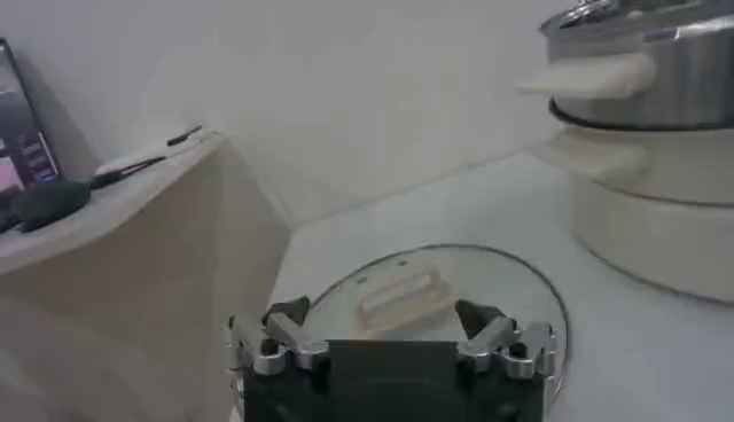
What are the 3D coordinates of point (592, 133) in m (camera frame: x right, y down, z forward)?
(0.179, -0.061, 0.295)

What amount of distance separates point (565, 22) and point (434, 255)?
288mm

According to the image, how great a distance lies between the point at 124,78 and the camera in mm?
587

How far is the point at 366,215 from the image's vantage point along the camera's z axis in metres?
0.66

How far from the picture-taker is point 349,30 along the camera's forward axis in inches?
22.56

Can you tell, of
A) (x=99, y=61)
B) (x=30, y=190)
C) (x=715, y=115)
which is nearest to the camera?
(x=715, y=115)

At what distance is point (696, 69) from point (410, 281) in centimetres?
25.3

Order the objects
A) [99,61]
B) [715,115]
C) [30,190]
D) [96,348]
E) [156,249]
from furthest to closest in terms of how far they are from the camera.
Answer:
1. [96,348]
2. [156,249]
3. [99,61]
4. [30,190]
5. [715,115]

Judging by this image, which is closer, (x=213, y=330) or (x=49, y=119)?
(x=49, y=119)

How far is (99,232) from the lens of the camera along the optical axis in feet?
1.13

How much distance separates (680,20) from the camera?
0.716ft

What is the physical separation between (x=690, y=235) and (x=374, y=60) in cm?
46.5

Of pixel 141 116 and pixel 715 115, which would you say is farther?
pixel 141 116

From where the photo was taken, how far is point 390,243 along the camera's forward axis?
54.3 centimetres

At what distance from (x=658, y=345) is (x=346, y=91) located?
50.8 centimetres

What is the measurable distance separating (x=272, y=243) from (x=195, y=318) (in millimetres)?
239

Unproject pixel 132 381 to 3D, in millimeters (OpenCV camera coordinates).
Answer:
(-514, 376, 832)

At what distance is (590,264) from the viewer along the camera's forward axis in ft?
1.22

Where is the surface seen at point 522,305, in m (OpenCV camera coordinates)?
(0.150, 0.089, 0.357)

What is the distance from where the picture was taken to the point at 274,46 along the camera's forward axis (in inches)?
22.75

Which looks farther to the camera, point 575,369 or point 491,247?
point 491,247

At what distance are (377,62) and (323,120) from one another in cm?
12.7

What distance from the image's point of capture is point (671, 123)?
24.4 cm
